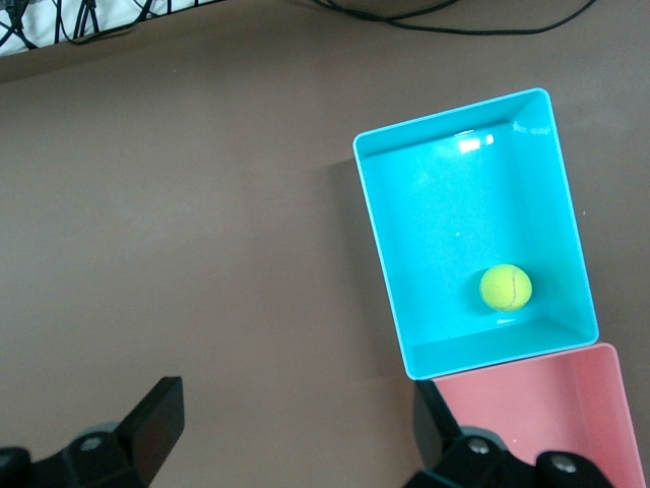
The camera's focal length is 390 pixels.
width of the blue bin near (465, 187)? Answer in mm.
~260 mm
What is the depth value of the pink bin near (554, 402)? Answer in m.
~0.586 m
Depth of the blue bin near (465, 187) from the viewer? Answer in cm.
~58.5 cm
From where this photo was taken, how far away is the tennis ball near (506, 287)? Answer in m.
~0.536 m
